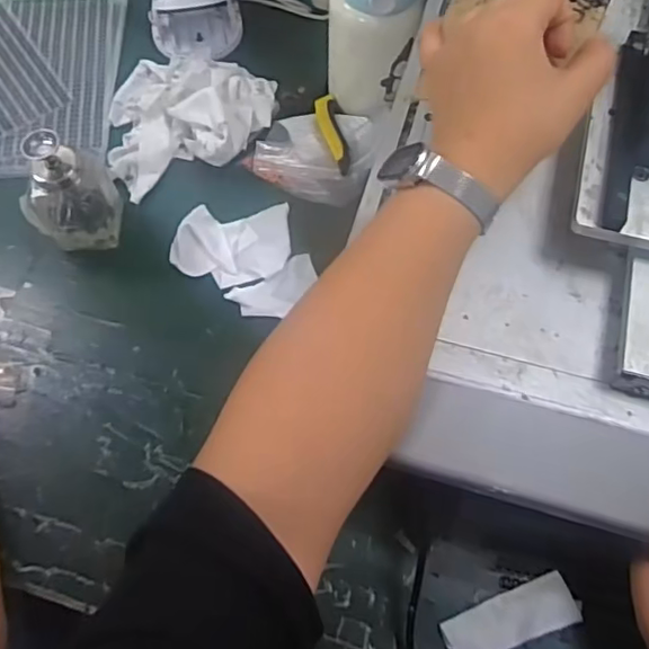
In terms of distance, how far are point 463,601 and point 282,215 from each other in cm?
34.2

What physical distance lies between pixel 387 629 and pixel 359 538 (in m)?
0.06

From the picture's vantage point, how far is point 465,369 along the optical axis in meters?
0.37

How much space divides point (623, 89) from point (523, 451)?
23.1cm

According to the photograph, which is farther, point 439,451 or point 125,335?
point 125,335

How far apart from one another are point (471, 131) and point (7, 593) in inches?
16.84

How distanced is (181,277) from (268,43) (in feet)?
1.10

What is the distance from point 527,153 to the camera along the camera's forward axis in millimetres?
326

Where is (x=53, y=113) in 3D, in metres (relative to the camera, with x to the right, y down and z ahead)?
(-0.268, -0.210, 0.634)

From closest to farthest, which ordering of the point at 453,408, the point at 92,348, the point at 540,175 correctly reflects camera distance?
the point at 453,408 < the point at 540,175 < the point at 92,348

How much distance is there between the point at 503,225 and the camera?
40.4 centimetres

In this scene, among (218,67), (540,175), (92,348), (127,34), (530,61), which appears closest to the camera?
(530,61)

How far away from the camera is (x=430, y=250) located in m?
0.33

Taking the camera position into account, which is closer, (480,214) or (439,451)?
(480,214)

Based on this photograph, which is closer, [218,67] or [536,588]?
[536,588]

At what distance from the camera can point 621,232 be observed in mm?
356

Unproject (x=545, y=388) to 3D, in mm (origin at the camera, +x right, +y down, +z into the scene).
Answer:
(125, 35, 366)

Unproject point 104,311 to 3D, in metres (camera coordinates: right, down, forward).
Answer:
(-0.187, -0.012, 0.558)

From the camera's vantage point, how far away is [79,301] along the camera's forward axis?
56.2 centimetres

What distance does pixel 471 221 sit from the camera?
333 millimetres

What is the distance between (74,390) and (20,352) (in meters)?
0.06

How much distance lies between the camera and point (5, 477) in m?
0.51

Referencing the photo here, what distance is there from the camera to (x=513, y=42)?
30.6 cm
